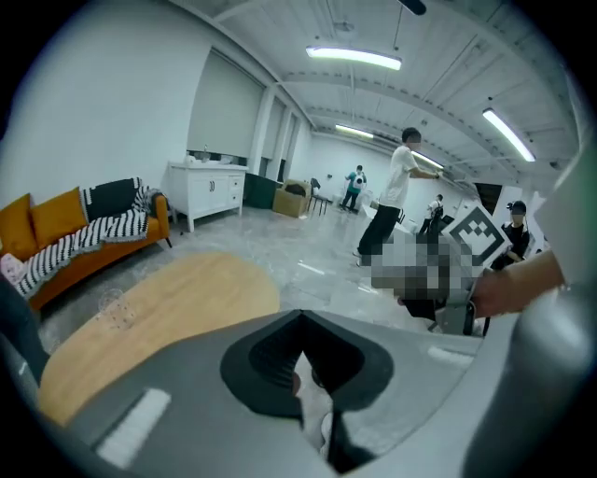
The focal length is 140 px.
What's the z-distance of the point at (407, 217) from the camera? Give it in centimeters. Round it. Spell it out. four hundred seventy-four centimetres
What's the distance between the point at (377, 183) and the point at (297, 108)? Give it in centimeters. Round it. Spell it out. three hundred seventy-seven centimetres
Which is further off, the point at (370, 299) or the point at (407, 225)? the point at (407, 225)
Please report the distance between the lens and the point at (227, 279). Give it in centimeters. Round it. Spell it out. fifty-two centimetres
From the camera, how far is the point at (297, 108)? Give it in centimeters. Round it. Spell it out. three hundred twenty-one centimetres
